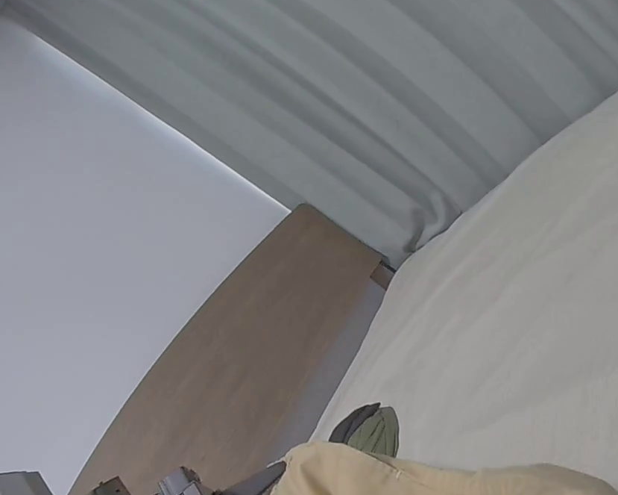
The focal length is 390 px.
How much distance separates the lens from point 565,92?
0.934 meters

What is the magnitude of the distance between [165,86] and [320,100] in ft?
2.123

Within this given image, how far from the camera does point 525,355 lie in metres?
0.379

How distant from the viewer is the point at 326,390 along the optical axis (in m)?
1.213

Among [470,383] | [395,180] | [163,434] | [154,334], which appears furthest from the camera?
[395,180]

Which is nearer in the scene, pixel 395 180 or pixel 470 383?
pixel 470 383

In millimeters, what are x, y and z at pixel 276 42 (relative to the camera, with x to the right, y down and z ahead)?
(-140, -662, 1314)

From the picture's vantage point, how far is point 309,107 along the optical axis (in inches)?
55.35

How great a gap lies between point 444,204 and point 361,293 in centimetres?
44.5

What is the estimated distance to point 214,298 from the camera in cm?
127.2

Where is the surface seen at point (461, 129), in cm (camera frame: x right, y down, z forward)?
(43.5, -38.2, 116.2)

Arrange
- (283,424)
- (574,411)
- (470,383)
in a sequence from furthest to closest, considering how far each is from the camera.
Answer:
(283,424)
(470,383)
(574,411)

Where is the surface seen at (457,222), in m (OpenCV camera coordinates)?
(0.479, -0.101, 1.261)

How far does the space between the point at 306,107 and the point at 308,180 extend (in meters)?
0.260

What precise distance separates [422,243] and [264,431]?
2.849 ft

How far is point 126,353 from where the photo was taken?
1171mm

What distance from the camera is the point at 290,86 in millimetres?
1406

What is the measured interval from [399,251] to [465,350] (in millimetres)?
966

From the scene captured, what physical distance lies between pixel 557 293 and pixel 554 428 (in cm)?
20.8

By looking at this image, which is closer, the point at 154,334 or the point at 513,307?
the point at 513,307

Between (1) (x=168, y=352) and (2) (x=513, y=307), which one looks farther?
(1) (x=168, y=352)

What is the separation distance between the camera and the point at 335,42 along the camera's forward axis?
1.245 metres

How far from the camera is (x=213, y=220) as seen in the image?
1554mm
